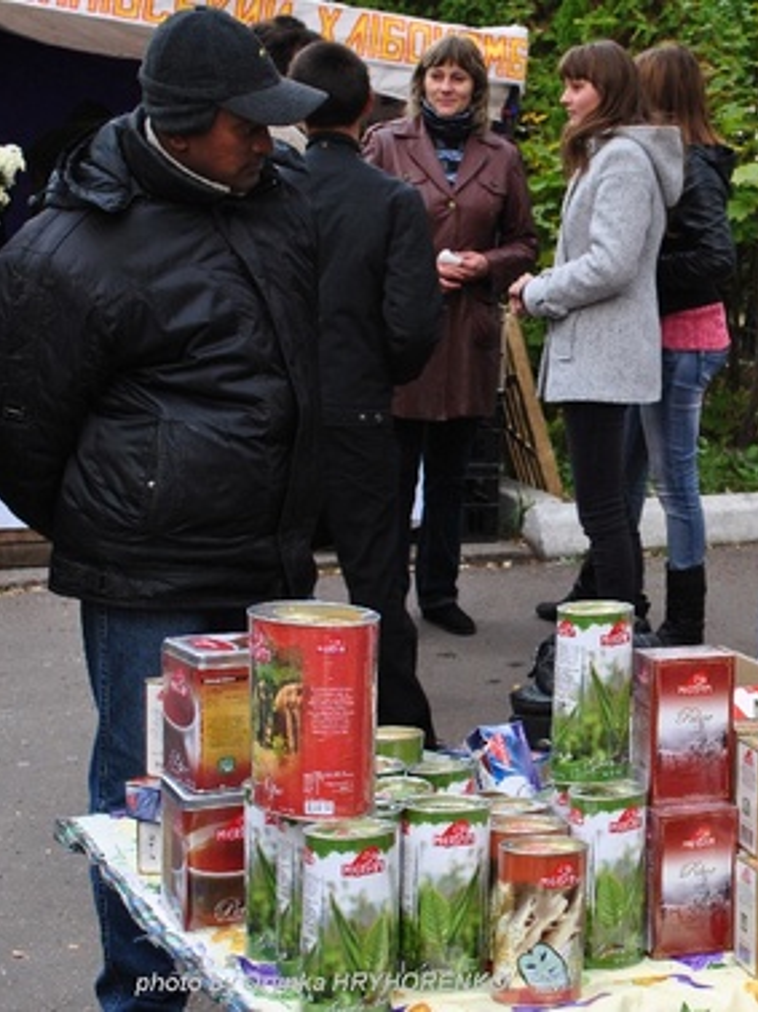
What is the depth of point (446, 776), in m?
3.055
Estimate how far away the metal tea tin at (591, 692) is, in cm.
297.3
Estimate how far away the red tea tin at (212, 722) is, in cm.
288.3
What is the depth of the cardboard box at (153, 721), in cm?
310.9
